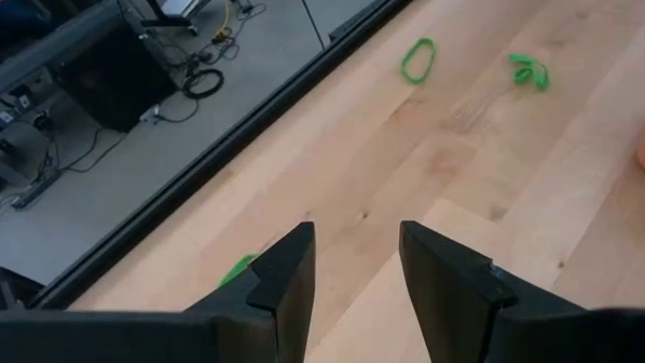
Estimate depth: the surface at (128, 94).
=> 2.14 metres
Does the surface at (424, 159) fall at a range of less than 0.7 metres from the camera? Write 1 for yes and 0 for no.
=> 1
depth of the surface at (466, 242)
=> 0.25 metres
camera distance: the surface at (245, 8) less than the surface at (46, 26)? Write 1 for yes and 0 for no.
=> 0
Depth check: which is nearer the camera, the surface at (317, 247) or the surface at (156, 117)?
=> the surface at (317, 247)
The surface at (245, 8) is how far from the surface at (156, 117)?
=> 1.32 metres
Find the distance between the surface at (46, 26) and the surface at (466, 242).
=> 2.70 metres
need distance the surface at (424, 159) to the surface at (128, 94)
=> 2.29 metres
